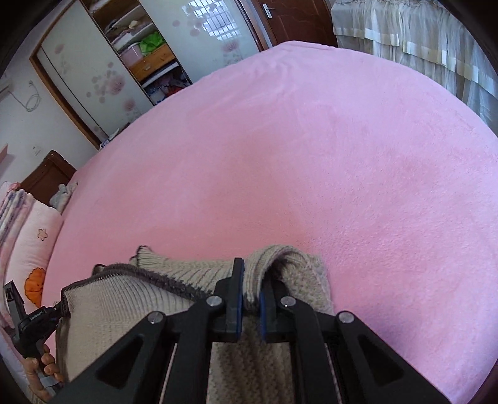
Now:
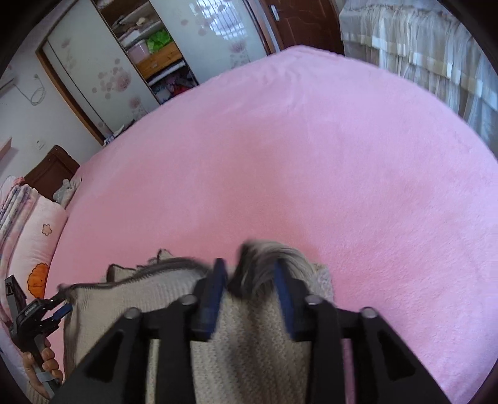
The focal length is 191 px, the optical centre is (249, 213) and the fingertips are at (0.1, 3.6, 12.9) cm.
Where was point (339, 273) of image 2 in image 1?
[337, 266]
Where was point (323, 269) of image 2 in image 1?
[317, 262]
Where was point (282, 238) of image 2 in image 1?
[272, 227]
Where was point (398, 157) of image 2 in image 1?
[397, 136]
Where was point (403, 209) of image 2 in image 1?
[407, 190]
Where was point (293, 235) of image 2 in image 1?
[285, 224]
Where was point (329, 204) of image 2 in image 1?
[323, 187]
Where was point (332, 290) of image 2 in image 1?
[329, 286]
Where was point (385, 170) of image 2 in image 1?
[384, 150]
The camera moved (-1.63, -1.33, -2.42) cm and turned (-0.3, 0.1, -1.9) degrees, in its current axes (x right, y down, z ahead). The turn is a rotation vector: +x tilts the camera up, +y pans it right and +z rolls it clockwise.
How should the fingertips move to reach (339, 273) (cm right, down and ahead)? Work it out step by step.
In image 1: (337, 266)
Lens distortion: too large to triangulate
Depth by eye: about 16.1 cm
Right of the camera: about 8.5 cm
Down from the camera: about 5.7 cm
From the fingertips = (right, down, depth) - fingertips = (8.5, 5.7, 16.1) - (0.1, 3.6, 12.9) = (8.4, 2.1, 3.2) cm
If I closed now, would that point be between the fingertips? no
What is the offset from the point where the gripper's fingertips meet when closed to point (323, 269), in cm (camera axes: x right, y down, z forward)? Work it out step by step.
In image 1: (317, 262)
Lens distortion: small
Corrected for the turn = (317, 262) rotated by (0.3, -0.1, 1.9) degrees = (315, 263)
Parallax in x = 315 - 323 = -8 px, too small to triangulate
Depth by eye: about 16.0 cm
Right of the camera: about 6.7 cm
Down from the camera: about 5.1 cm
From the fingertips = (right, down, depth) - fingertips = (6.7, 5.1, 16.0) - (0.1, 3.6, 12.9) = (6.6, 1.5, 3.1) cm
If I closed now, would that point be between the fingertips? no
